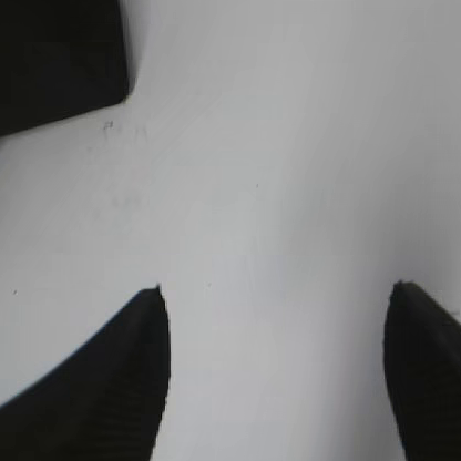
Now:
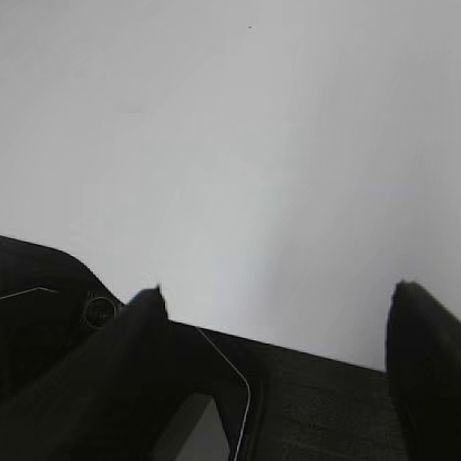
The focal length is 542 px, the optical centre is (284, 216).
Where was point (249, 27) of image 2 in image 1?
[219, 267]
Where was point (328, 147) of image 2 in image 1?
[281, 367]
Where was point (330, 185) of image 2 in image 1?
[283, 397]
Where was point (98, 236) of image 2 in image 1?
hidden
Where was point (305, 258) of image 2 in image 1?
[262, 456]
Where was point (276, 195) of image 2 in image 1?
[240, 405]
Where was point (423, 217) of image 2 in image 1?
[355, 424]
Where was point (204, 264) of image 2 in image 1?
[184, 460]
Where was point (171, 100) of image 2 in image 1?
hidden
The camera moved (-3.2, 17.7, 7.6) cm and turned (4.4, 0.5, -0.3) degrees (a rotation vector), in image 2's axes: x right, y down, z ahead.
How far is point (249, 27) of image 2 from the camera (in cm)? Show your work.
Same point in image 1: (219, 267)
Lens distortion: small
Corrected for the turn = (219, 267) rotated by (-4.4, -0.5, 0.3) degrees = (213, 309)
Shift in y = 309 - 27 = 282 px
Pixels from centre = 309 - 216 = 93 px
Depth = (focal length * move down - pixels from centre * move ahead) / shift = (542 * 17.7 - 93 * 7.6) / 282 = (9593.4 - 706.8) / 282 = 8886.6 / 282 = 31.5 cm
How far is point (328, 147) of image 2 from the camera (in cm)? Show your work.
Same point in image 1: (281, 367)
Lens distortion: small
Corrected for the turn = (281, 367) rotated by (-4.4, -0.5, 0.3) degrees = (275, 413)
Shift in y = 413 - 147 = 266 px
Pixels from centre = 413 - 216 = 197 px
Depth = (focal length * move down - pixels from centre * move ahead) / shift = (542 * 17.7 - 197 * 7.6) / 266 = (9593.4 - 1497.2) / 266 = 8096.2 / 266 = 30.4 cm
